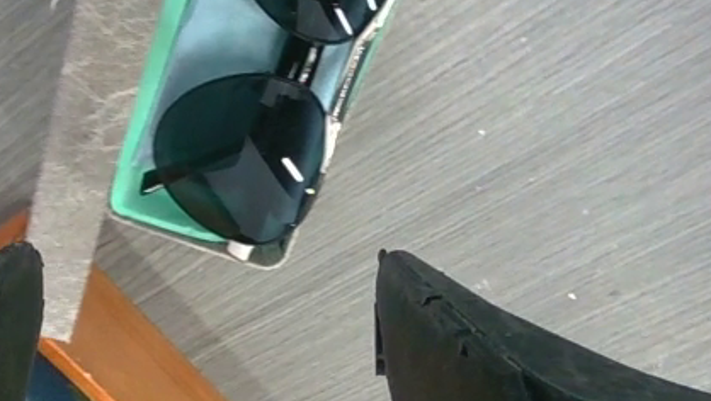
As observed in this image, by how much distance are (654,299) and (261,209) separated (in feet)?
0.503

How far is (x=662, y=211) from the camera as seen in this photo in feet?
0.903

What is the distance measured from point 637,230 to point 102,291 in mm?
193

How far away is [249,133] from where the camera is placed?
223mm

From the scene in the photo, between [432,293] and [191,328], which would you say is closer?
[432,293]

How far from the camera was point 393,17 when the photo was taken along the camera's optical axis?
231 millimetres

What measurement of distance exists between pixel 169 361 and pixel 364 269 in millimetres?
85

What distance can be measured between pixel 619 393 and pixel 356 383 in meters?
0.244

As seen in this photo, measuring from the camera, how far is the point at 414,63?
0.240 metres

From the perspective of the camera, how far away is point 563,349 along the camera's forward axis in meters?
0.095

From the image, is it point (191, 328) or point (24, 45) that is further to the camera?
point (191, 328)

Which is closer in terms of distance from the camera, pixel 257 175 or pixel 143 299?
pixel 257 175

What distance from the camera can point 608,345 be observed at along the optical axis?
1.003 feet

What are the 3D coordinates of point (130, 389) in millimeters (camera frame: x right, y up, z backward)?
(-79, -67, -252)

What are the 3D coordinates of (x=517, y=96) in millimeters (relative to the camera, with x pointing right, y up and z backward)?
(51, 34, -248)

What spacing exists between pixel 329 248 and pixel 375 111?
0.186 feet

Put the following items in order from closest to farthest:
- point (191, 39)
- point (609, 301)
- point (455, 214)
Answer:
point (191, 39)
point (455, 214)
point (609, 301)

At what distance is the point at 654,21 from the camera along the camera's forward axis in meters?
0.239

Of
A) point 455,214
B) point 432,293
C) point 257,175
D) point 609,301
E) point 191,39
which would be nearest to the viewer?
point 432,293

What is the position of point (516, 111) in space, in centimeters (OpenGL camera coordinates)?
(5.1, 2.9, -25.1)

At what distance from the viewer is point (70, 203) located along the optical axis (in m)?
0.162

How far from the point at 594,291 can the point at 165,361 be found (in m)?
0.163

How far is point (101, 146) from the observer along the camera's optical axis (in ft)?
0.508
